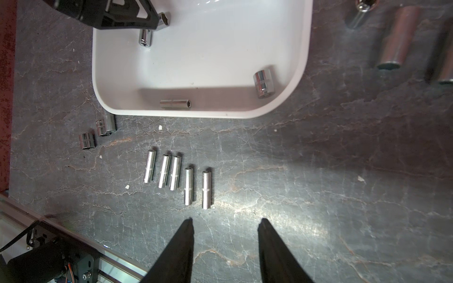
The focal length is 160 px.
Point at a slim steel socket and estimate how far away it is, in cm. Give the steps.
Location: (151, 152)
Edges: (147, 182), (152, 150)
Span in the image = √((152 − 147)² + (182 − 150)²) = 32 px
Actual span ≈ 4.8 cm
Distance = focal length × actual span / span in the image = 160 × 4.8 / 32 = 24.0 cm
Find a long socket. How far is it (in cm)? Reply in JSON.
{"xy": [177, 158], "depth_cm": 22.7}
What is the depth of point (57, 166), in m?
0.34
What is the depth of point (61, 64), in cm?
33.3
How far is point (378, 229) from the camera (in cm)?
15.9
